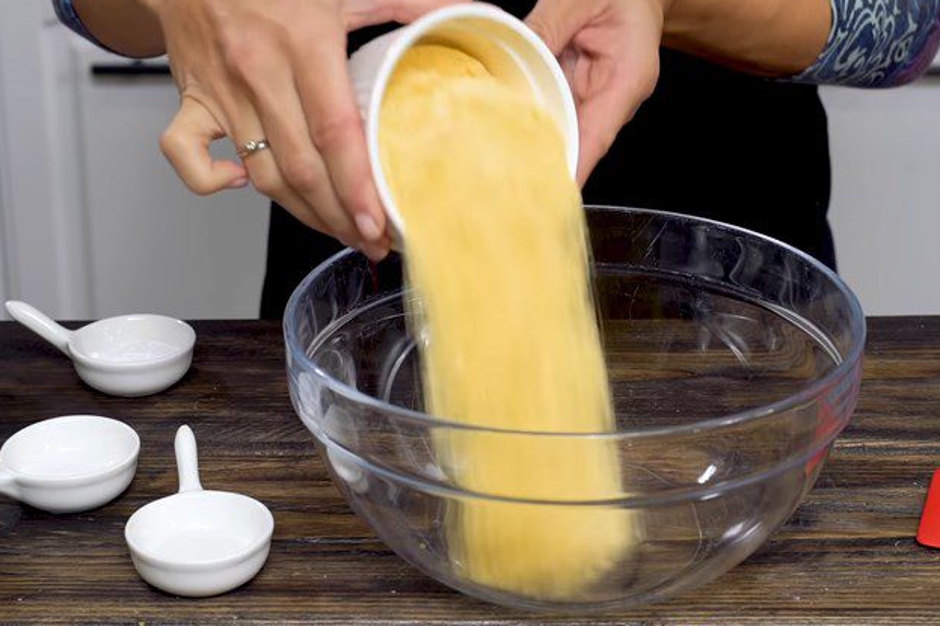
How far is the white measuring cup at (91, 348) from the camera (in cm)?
111.7
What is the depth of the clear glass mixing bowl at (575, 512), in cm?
95.1
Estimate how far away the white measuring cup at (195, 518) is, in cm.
90.1
